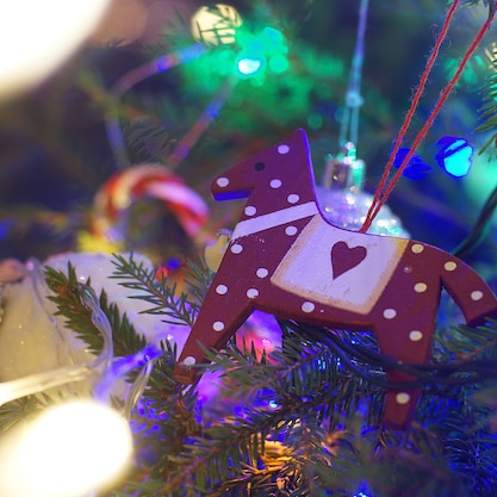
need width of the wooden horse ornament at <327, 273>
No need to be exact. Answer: 3 in
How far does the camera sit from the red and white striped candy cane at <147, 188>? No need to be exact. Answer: 20 in
